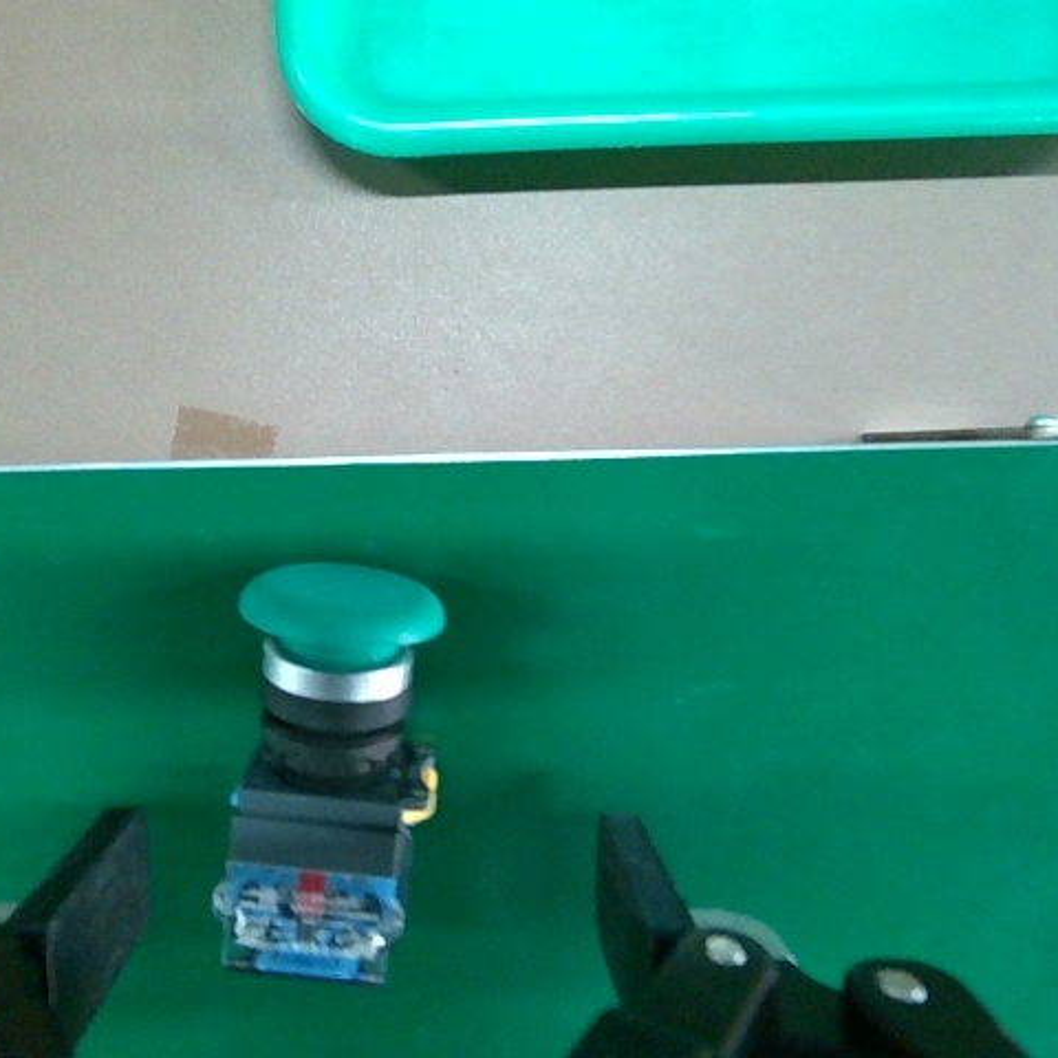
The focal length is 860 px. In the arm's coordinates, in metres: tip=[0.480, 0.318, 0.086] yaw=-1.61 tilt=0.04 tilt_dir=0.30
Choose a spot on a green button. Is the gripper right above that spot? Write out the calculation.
Green button: pixel (331, 796)
Where the gripper would land: (379, 843)
Error right in the image ≈ -0.008 m
Error up in the image ≈ 0.013 m
Image right, in the arm's axes = (cos(yaw), sin(yaw)) = (cos(-1.61), sin(-1.61)) = (-0.039, -0.999)
Image up, in the arm's axes = (-sin(yaw), cos(yaw)) = (0.999, -0.039)
Move = error right × image right + error up × image up = -0.008 × (-0.039, -0.999) + 0.013 × (0.999, -0.039) = (0.013, 0.007) m
Goal = tip + move = (0.480, 0.318) + (0.013, 0.007) = (0.493, 0.325) m
Distance to move = √(0.013² + 0.007²) = 0.015 m
Lined up (within 0.02 m)? 0.015 < 0.02, so yes
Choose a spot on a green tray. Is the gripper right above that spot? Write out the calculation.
Green tray: pixel (695, 67)
Where the gripper would land: (379, 843)
Error right in the image ≈ 0.084 m
Error up in the image ≈ 0.182 m
Image right, in the arm's axes = (cos(yaw), sin(yaw)) = (cos(-1.61), sin(-1.61)) = (-0.039, -0.999)
Image up, in the arm's axes = (-sin(yaw), cos(yaw)) = (0.999, -0.039)
Move = error right × image right + error up × image up = 0.084 × (-0.039, -0.999) + 0.182 × (0.999, -0.039) = (0.179, -0.091) m
Goal = tip + move = (0.480, 0.318) + (0.179, -0.091) = (0.659, 0.227) m
Distance to move = √(0.179² + (-0.091)²) = 0.201 m
Lined up (within 0.02 m)? 0.201 ≥ 0.02, so no
